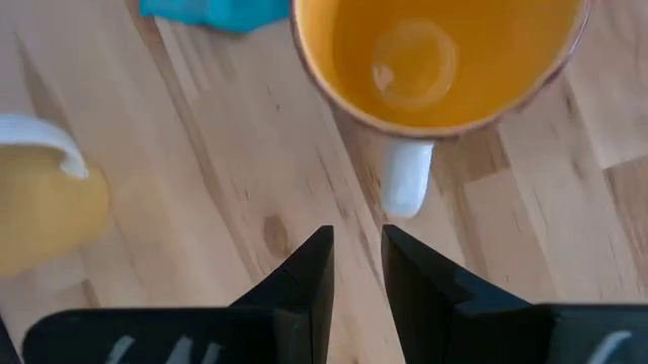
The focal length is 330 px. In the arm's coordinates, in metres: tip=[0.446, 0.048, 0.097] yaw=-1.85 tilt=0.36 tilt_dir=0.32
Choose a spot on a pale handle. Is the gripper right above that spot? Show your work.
Pale handle: at (406, 177)
Where the gripper would land: (380, 201)
Error right in the image ≈ 0.014 m
Error up in the image ≈ 0.020 m
Image right, in the arm's axes = (cos(yaw), sin(yaw)) = (cos(-1.85), sin(-1.85)) = (-0.276, -0.961)
Image up, in the arm's axes = (-sin(yaw), cos(yaw)) = (0.961, -0.276)
Move = error right · image right + error up · image up = 0.014 · (-0.276, -0.961) + 0.020 · (0.961, -0.276) = (0.015, -0.019) m
New position = tip + move = (0.446, 0.048) + (0.015, -0.019) = (0.461, 0.029) m
Distance to move = √(0.015² + (-0.019)²) = 0.024 m
Lined up (within 0.02 m)? 0.024 ≥ 0.02, so no
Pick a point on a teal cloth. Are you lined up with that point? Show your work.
Teal cloth: at (235, 15)
Where the gripper would land: (380, 201)
Error right in the image ≈ -0.088 m
Error up in the image ≈ 0.115 m
Image right, in the arm's axes = (cos(yaw), sin(yaw)) = (cos(-1.85), sin(-1.85)) = (-0.276, -0.961)
Image up, in the arm's axes = (-sin(yaw), cos(yaw)) = (0.961, -0.276)
Move = error right · image right + error up · image up = -0.088 · (-0.276, -0.961) + 0.115 · (0.961, -0.276) = (0.135, 0.053) m
New position = tip + move = (0.446, 0.048) + (0.135, 0.053) = (0.581, 0.101) m
Distance to move = √(0.135² + 0.053²) = 0.145 m
Lined up (within 0.02 m)? 0.145 ≥ 0.02, so no
